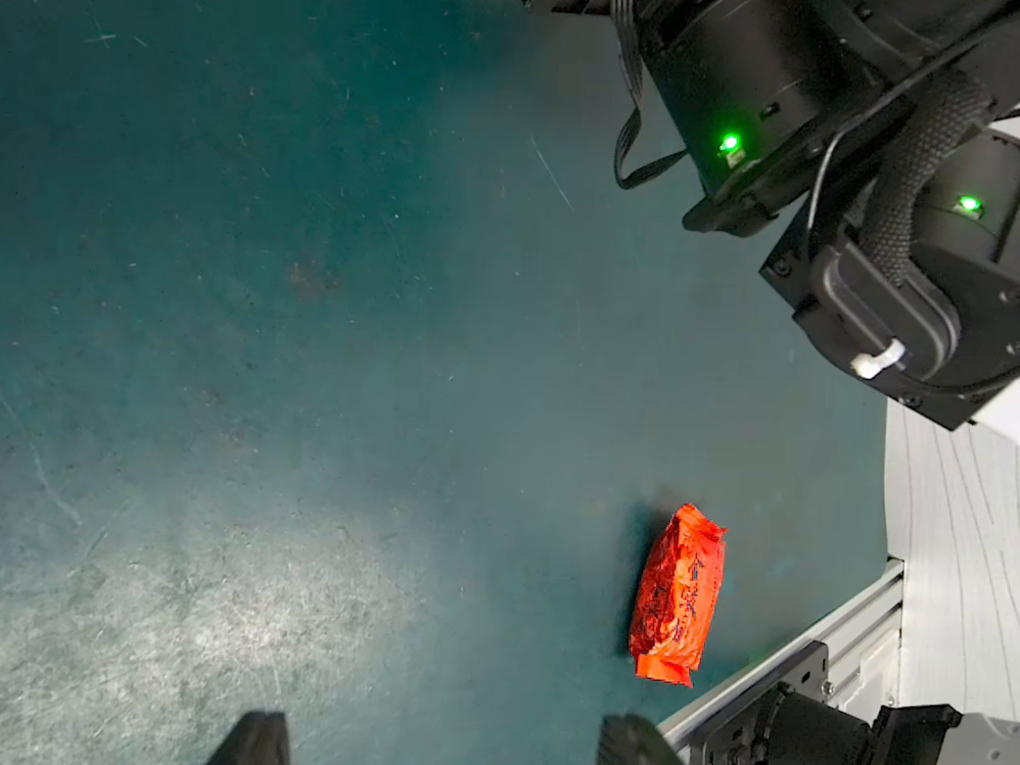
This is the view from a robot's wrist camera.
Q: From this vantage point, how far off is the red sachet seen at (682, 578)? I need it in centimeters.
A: About 37.8 centimeters from the camera.
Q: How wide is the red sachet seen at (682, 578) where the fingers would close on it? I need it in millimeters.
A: roughly 47 millimeters
